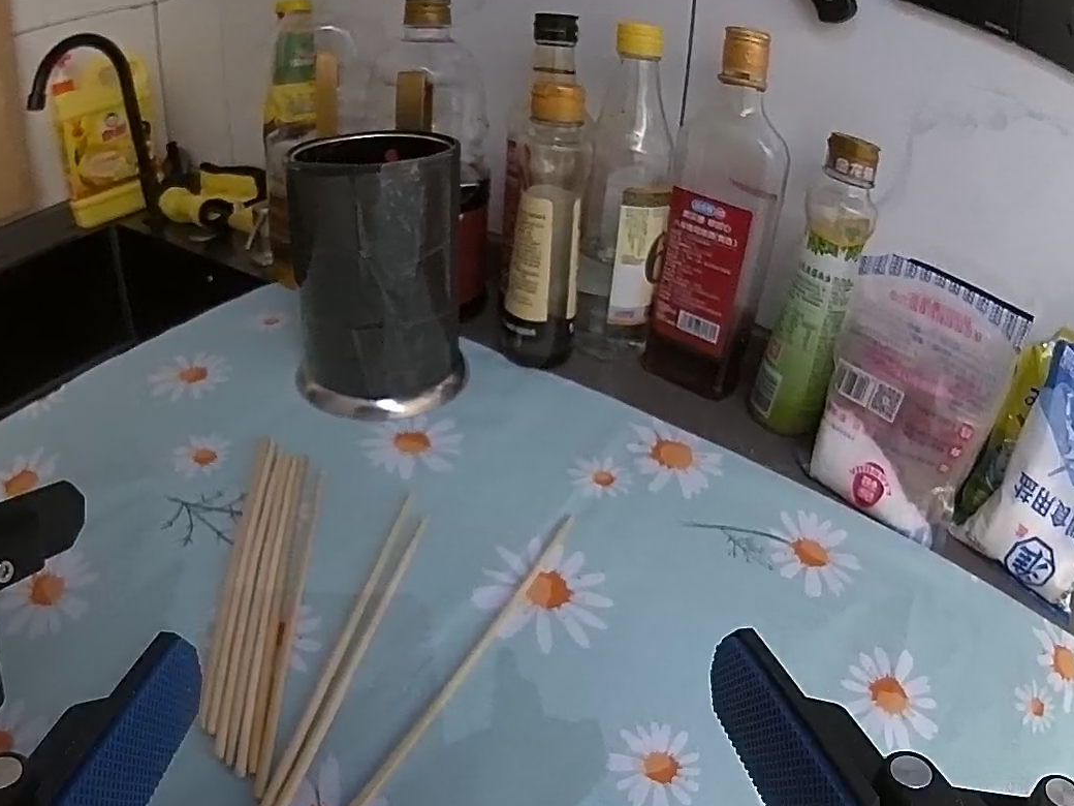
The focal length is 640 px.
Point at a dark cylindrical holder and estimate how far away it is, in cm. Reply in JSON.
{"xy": [372, 199], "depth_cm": 32.1}
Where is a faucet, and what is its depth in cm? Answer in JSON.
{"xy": [79, 40], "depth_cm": 52.2}
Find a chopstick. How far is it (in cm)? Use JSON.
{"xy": [463, 670], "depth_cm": 26.4}
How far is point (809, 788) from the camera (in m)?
0.071
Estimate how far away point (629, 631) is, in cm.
28.1
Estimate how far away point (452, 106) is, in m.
0.403
